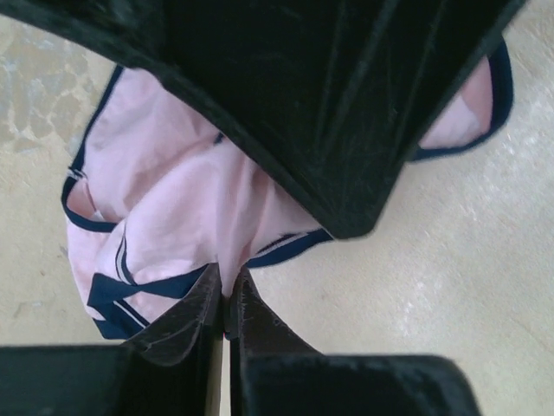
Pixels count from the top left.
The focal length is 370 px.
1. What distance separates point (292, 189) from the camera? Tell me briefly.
I'd estimate 9.1 centimetres.
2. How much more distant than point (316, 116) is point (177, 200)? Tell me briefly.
About 9.3 centimetres.
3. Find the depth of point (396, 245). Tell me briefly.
Around 21.6 centimetres.
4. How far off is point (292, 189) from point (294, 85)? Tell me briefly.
Close to 2.7 centimetres.
